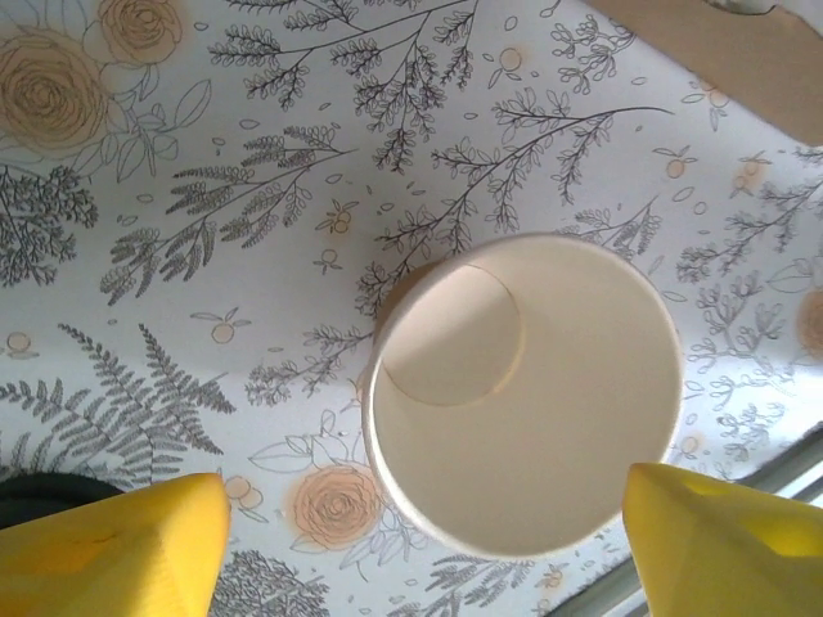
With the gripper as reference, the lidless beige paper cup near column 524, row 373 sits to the right.
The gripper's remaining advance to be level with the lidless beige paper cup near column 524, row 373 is 109 millimeters.
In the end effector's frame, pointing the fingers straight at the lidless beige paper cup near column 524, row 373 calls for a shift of 43 millimeters to the right and 45 millimeters down.
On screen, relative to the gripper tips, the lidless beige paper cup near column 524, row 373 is higher.
